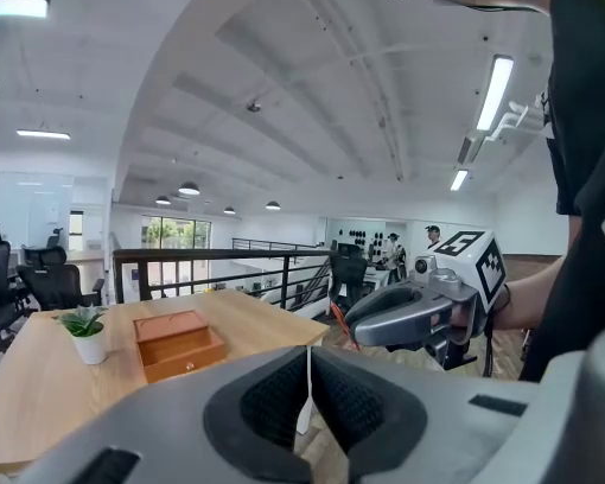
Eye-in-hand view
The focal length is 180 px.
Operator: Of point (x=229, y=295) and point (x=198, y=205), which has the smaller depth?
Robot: Point (x=229, y=295).
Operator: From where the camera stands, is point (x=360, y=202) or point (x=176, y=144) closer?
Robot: Point (x=176, y=144).
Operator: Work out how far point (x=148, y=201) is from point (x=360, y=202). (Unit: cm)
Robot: 739 cm.
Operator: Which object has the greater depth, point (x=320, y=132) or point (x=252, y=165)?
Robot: Point (x=252, y=165).
